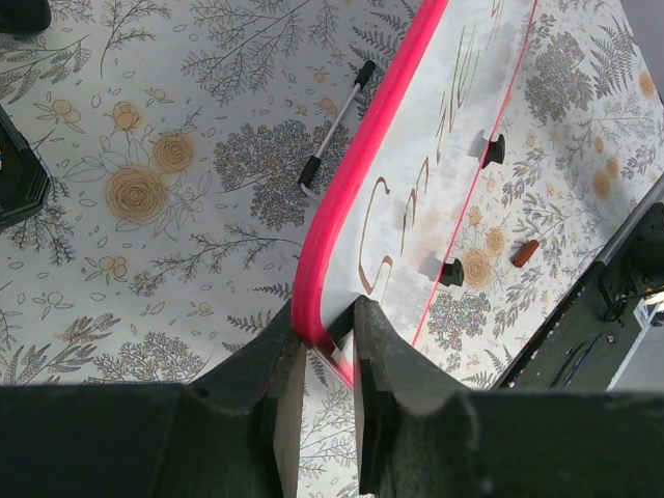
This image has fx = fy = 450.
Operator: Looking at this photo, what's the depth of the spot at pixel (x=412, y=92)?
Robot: 12.3 centimeters
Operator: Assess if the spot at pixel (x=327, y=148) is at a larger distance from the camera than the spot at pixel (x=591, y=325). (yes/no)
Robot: no
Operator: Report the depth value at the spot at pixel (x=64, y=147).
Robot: 29.5 centimeters
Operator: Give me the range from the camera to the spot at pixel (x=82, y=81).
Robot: 30.4 centimeters
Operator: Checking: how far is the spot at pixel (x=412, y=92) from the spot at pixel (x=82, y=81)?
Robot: 27.3 centimeters
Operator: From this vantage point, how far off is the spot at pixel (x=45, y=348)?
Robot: 27.9 centimeters
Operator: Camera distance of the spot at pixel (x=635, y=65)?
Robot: 65.1 centimeters
